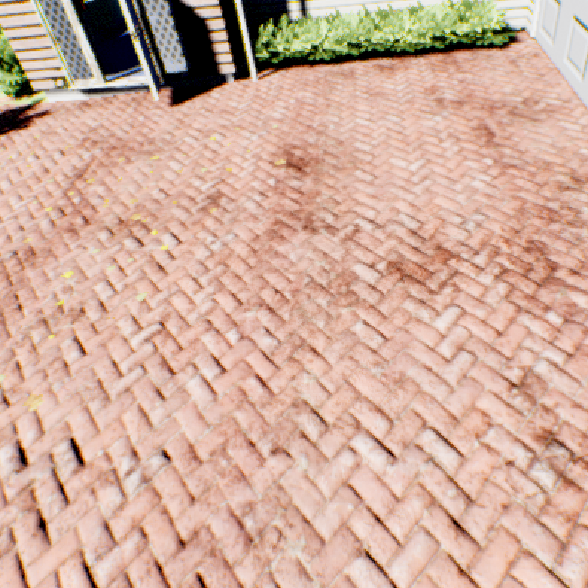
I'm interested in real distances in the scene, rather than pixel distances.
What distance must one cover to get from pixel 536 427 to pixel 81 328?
13.0ft

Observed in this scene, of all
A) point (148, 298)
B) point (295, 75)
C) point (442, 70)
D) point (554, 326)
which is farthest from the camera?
point (295, 75)

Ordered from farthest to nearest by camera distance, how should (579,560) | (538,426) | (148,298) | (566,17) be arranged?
(566,17) → (148,298) → (538,426) → (579,560)

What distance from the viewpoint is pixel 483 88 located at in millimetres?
6855

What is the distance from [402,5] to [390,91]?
7.62ft

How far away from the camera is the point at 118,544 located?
10.5 ft

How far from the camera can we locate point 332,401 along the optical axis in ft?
11.8

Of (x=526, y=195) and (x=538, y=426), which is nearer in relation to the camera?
(x=538, y=426)

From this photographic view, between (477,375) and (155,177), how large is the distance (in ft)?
16.4

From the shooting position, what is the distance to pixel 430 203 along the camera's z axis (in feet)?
16.6

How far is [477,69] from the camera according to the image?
24.3 feet

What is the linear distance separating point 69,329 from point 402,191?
3.73m

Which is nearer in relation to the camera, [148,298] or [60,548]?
[60,548]

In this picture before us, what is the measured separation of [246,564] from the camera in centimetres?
296

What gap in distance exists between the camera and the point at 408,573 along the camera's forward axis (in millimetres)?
2746

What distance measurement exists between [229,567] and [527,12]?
9.53m

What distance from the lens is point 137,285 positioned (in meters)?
4.99

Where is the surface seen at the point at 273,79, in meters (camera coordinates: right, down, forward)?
(-0.37, -4.01, 8.58)

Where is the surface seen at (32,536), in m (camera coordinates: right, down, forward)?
(-1.66, 1.53, 3.36)

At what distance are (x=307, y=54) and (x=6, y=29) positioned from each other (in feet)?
18.0

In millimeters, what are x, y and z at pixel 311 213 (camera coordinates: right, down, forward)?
(216, -927, 5326)

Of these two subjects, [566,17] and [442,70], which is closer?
[566,17]

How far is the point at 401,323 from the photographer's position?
3.98 meters
